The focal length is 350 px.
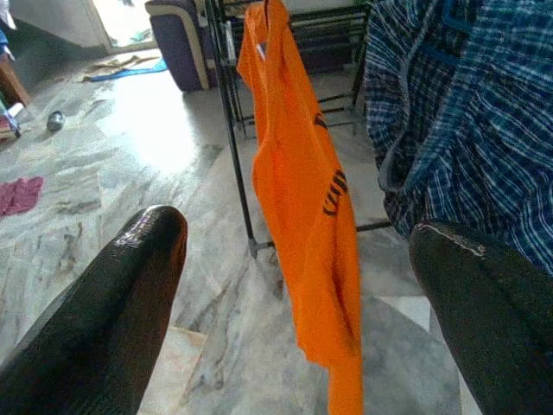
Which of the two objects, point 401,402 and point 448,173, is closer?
point 448,173

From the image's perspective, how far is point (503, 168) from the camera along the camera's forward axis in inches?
14.12

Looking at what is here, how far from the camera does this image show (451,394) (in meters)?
0.741

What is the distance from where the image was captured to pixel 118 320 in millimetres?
62

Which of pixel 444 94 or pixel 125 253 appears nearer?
pixel 125 253

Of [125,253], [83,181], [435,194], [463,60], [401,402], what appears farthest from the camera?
[83,181]

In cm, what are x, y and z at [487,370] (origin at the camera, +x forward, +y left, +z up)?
(6.9, -4.1, -3.2)

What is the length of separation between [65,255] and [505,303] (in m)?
1.298

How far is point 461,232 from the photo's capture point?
8.2 cm

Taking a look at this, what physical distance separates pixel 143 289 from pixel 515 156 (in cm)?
38.0

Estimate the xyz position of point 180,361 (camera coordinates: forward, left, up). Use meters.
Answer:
(0.845, 0.238, -0.369)

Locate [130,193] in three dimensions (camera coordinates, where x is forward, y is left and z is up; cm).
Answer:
(133.6, 56.2, 5.4)

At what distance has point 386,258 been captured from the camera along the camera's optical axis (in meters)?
1.003

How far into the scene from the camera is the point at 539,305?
0.060 m

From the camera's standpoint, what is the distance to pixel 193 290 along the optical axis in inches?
38.79

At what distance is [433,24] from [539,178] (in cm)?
20.6

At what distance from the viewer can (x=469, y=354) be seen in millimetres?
76

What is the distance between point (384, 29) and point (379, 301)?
25.87 inches

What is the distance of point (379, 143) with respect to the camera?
1.818 feet

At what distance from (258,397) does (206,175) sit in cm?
84.2

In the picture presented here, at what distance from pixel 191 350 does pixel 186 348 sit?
1.5cm

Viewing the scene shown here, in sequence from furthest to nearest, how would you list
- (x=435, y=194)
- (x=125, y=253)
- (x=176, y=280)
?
(x=435, y=194), (x=176, y=280), (x=125, y=253)

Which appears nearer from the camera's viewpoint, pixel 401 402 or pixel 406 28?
pixel 406 28
